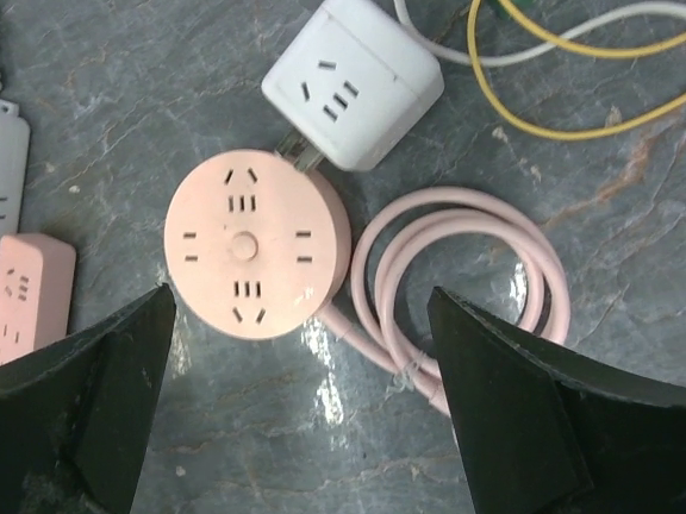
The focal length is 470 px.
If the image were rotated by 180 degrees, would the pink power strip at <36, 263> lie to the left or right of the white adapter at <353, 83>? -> right
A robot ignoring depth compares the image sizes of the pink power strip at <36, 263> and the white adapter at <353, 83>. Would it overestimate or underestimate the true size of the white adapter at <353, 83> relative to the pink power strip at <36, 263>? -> overestimate
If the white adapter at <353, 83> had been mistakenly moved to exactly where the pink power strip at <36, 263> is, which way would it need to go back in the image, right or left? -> right
